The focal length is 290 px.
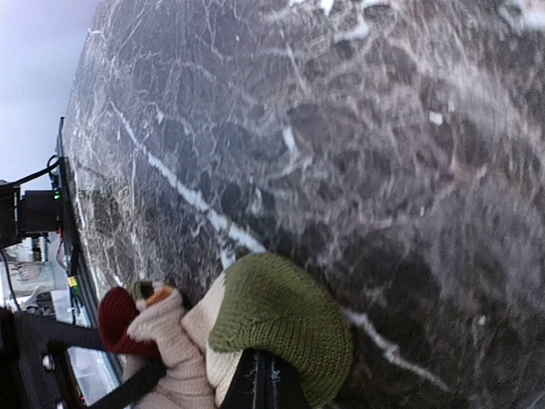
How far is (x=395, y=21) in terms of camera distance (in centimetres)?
6.5

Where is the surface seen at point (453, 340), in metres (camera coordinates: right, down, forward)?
(0.048, 0.034, 0.058)

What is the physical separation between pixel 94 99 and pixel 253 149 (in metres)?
0.259

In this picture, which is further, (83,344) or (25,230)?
(25,230)

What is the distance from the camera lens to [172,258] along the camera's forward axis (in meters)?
0.145

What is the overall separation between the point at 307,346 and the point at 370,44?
0.087 meters

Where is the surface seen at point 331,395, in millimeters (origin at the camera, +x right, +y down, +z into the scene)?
(21, 60, 77)

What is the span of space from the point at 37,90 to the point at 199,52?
481 mm

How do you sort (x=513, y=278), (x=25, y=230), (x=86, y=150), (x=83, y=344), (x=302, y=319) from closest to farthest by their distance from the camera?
(x=513, y=278) < (x=302, y=319) < (x=83, y=344) < (x=86, y=150) < (x=25, y=230)

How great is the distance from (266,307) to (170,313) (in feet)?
0.191

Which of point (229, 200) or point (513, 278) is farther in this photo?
point (229, 200)

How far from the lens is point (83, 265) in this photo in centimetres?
30.3

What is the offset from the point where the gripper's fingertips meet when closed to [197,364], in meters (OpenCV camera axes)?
(-0.030, 0.018, 0.020)

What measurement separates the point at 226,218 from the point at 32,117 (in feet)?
1.820

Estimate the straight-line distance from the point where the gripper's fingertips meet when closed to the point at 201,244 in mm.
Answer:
55

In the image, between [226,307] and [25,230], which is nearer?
[226,307]

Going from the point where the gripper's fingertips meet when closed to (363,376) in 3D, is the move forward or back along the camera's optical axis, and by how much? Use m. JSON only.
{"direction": "back", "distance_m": 0.019}

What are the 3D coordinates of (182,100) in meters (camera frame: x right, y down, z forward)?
(-0.041, -0.053, 0.136)

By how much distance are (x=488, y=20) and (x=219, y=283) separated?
0.125 meters

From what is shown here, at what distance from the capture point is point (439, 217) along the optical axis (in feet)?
0.203

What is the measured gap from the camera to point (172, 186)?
142mm

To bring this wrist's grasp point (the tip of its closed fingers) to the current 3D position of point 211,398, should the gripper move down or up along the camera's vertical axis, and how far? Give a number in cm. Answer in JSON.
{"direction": "down", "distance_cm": 3.4}

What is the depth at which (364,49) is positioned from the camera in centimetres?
7.3

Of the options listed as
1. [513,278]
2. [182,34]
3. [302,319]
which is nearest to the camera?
[513,278]

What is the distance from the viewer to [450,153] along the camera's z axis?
59 mm

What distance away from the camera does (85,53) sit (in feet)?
1.093

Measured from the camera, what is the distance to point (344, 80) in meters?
0.078
